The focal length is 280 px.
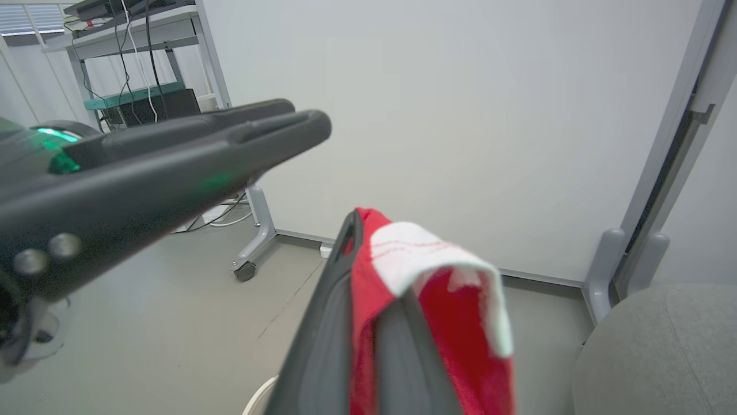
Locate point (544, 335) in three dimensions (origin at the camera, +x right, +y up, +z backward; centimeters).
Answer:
(41.6, -30.3, -64.2)

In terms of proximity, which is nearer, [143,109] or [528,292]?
[528,292]

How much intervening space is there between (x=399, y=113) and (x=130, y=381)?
87.0cm

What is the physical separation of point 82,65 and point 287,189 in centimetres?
123.3

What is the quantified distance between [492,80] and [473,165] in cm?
17.4

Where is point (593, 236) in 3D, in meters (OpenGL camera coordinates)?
(0.499, -0.067, -0.603)

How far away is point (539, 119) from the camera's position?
529 millimetres

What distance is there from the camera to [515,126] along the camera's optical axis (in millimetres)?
552

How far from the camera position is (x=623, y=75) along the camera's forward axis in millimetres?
450

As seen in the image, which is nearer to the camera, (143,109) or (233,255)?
(233,255)

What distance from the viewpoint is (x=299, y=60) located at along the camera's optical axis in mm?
643

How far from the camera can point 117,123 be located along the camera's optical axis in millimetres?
1400

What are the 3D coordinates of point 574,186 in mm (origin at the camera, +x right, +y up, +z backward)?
(428, 40, -566)

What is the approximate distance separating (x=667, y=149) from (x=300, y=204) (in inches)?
33.54

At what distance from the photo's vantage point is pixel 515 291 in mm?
756

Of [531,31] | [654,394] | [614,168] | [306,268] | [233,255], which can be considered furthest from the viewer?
[233,255]

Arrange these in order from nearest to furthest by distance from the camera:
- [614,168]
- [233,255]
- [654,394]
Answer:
[654,394]
[614,168]
[233,255]

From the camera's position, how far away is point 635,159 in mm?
502

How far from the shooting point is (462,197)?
66.8 cm

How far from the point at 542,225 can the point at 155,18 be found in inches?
46.88

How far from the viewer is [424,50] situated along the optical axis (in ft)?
1.78

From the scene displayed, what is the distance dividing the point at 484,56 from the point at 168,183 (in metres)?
0.59

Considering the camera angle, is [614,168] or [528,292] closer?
[614,168]
